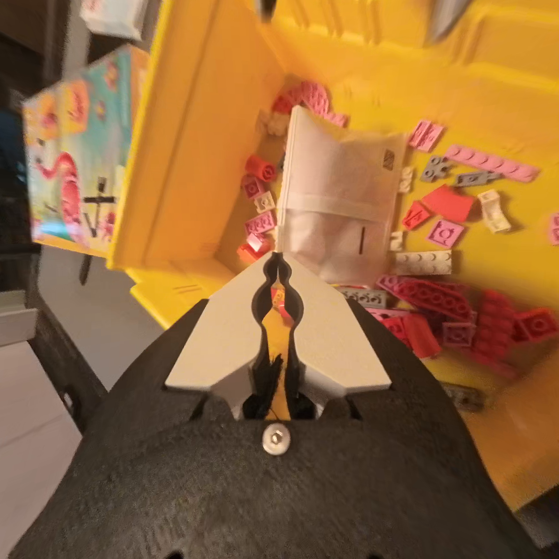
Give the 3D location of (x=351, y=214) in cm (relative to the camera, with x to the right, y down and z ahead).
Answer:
(4.8, -4.3, 15.6)

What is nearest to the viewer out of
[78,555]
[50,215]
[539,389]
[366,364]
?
[78,555]

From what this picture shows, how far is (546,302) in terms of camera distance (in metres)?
0.14

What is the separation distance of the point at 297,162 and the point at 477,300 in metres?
0.15

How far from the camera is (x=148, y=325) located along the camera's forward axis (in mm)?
342

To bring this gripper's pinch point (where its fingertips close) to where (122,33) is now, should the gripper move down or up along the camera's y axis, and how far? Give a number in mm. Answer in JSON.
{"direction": "up", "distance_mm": 290}

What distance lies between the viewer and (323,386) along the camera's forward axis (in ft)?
0.22

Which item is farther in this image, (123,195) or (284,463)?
(123,195)

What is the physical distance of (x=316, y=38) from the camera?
0.14 m

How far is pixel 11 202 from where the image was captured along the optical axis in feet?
8.07

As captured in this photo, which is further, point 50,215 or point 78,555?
point 50,215

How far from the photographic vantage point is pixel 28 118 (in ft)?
1.04

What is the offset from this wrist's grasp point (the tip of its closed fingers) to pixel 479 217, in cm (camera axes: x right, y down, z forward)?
(13.0, -2.5, 0.1)

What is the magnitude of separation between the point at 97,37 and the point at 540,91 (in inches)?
19.52

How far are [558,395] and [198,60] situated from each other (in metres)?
0.28

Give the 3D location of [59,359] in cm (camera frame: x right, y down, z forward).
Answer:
(-214.7, 78.4, 229.2)

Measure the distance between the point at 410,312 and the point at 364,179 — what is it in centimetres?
10.0

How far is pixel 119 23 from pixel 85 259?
331 millimetres

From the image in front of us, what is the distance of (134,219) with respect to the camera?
0.18 m

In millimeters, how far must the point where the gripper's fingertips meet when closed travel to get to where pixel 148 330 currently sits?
285

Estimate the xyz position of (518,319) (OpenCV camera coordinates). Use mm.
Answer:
(146, 25, 144)

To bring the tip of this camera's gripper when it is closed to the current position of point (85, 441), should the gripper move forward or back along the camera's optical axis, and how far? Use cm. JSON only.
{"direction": "back", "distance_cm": 9.9}

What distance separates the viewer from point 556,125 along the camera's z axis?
0.373ft

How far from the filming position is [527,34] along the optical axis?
87 millimetres

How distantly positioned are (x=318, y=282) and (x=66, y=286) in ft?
1.83

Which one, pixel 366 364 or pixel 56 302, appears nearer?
pixel 366 364

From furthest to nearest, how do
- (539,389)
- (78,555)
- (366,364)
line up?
(539,389) > (366,364) > (78,555)
